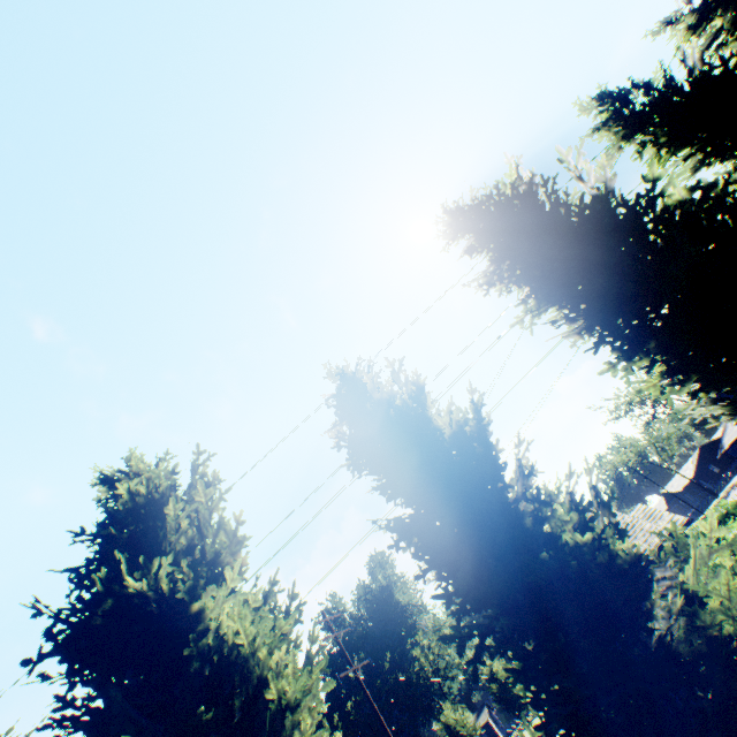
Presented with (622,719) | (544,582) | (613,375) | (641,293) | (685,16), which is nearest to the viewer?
(544,582)

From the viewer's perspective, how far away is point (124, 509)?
727cm

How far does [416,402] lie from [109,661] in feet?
21.5

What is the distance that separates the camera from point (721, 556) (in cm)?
457

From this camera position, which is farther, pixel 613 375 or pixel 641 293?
pixel 613 375

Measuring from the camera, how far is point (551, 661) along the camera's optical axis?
436 centimetres

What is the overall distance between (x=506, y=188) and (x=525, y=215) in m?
1.18

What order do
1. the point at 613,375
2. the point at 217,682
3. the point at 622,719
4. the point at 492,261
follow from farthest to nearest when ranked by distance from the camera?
the point at 492,261 → the point at 613,375 → the point at 217,682 → the point at 622,719

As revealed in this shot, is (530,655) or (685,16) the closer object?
(530,655)

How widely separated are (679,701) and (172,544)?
8368 mm

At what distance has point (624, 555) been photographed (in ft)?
13.9

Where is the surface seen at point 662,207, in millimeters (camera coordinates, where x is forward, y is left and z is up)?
(6605, -5274, 2880)

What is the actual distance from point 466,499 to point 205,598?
4639 millimetres

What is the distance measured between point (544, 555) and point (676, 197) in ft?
22.8

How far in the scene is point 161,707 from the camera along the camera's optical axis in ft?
19.3

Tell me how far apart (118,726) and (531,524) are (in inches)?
233

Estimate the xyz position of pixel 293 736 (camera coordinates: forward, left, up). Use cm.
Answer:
(506, 104, -505)

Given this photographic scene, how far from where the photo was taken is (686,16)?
11.8m

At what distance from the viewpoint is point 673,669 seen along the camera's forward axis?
12.7 ft

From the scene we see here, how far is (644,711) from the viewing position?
4301mm

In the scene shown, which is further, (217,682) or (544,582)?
(217,682)

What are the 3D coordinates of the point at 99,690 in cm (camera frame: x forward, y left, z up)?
(554, 404, -484)

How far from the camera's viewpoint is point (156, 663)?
626cm
